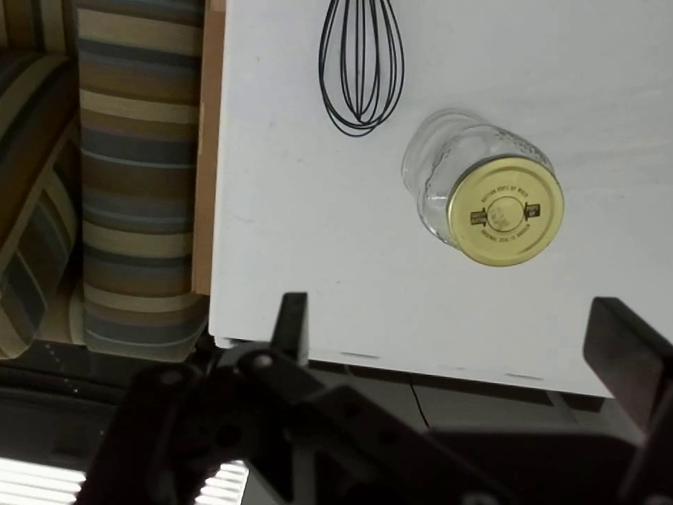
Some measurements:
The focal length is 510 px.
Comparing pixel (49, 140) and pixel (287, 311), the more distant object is pixel (49, 140).
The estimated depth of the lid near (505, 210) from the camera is 296 millimeters.
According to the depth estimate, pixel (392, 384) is 1117 millimeters from the camera.
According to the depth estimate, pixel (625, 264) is 488 millimeters from the camera.
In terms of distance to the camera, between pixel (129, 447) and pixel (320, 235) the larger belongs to pixel (320, 235).
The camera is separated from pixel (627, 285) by 497 millimeters.
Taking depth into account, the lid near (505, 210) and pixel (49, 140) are 473 millimeters apart.
